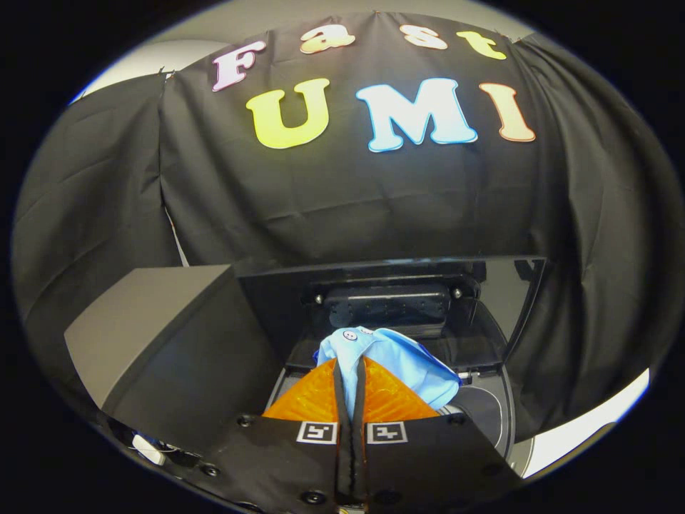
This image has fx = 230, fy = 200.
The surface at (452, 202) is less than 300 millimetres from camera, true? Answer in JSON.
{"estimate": false}

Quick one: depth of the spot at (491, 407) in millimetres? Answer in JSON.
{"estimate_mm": 203}

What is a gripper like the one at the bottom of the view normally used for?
It is normally used for grasping and holding objects.

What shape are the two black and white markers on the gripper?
The two markers are roughly square.

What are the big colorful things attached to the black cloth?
They are decorative letters that spell out "Fast UMI".

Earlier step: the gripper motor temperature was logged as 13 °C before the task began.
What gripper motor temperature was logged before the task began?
13 °C

